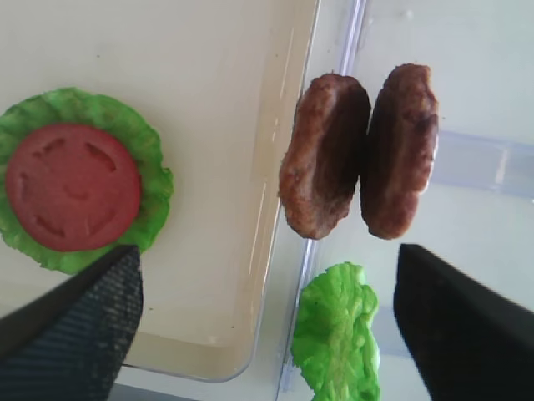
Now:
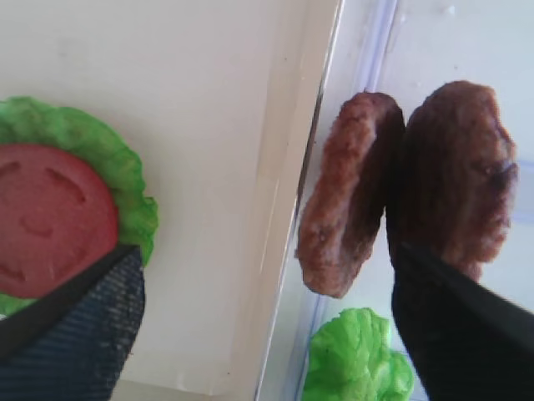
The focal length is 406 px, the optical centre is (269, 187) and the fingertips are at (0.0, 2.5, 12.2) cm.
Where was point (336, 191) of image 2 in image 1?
[306, 141]
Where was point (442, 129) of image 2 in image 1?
[393, 101]
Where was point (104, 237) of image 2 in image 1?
[130, 200]
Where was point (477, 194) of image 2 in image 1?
[408, 137]
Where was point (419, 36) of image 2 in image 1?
[384, 35]
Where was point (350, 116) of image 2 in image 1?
[317, 87]
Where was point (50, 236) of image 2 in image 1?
[87, 199]
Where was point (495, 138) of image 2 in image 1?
[422, 97]
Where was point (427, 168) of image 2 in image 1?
[383, 133]
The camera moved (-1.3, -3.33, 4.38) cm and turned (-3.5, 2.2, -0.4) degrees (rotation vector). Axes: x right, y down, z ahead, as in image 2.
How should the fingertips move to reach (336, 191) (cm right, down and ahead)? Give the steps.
Same point in image 1: (306, 141)
Lens distortion: small
With the camera's turn undone = (306, 141) rotated by (3.5, -2.2, 0.4) degrees = (291, 116)
Shift in y = 116 - 191 = -75 px
Pixels from centre = 116 - 187 = -71 px
Depth = (focal length · move down - pixels from centre · move ahead) / shift = (406 · (-3.33) - (-71) · 4.38) / (-75) = (-1351.98 - (-310.98)) / (-75) = -1041 / (-75) = 13.9 cm
Right of the camera = (x - centre x) · depth / focal length = (336 - 269) · 13.9 / 406 = 2.3 cm
Down from the camera = (y - centre y) · depth / focal length = (191 - 187) · 13.9 / 406 = 0.1 cm
From the fingertips = (right, down, depth) - fingertips = (2.3, 0.1, 13.9) - (0.0, 2.5, 12.2) = (2.3, -2.4, 1.7) cm
Between the fingers? no
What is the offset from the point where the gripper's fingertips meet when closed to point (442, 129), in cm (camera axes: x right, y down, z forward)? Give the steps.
Same point in image 1: (393, 101)
Lens distortion: small
With the camera's turn undone = (393, 101) rotated by (3.5, -2.2, 0.4) degrees = (379, 77)
Shift in x = 379 - 442 = -63 px
Pixels from centre = 379 - 269 = 110 px
Depth = (focal length · move right - pixels from centre · move ahead) / shift = (406 · (-1.3) - 110 · 4.38) / (-63) = (-527.8 - 481.8) / (-63) = -1009.6 / (-63) = 16.0 cm
Right of the camera = (x - centre x) · depth / focal length = (442 - 269) · 16.0 / 406 = 6.8 cm
Down from the camera = (y - centre y) · depth / focal length = (129 - 187) · 16.0 / 406 = -2.3 cm
From the fingertips = (right, down, depth) - fingertips = (6.8, -2.3, 16.0) - (0.0, 2.5, 12.2) = (6.8, -4.8, 3.8) cm
Between the fingers? no
